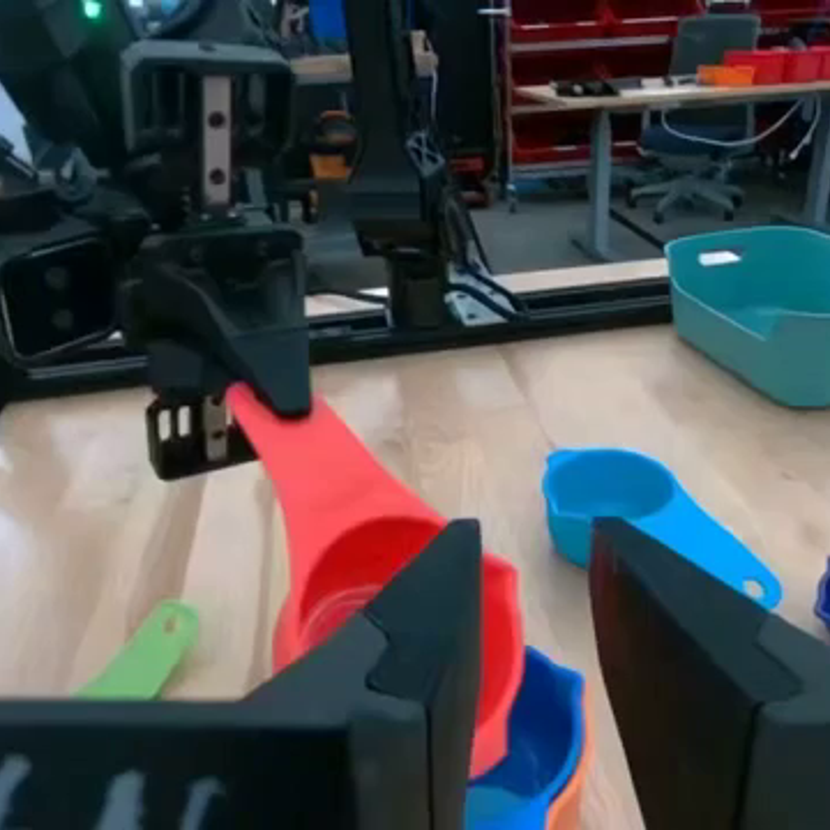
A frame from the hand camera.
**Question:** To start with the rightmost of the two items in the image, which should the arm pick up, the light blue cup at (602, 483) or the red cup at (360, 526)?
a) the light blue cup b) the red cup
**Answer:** a) the light blue cup

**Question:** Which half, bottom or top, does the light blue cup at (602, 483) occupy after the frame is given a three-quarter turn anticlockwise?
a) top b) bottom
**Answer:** b) bottom

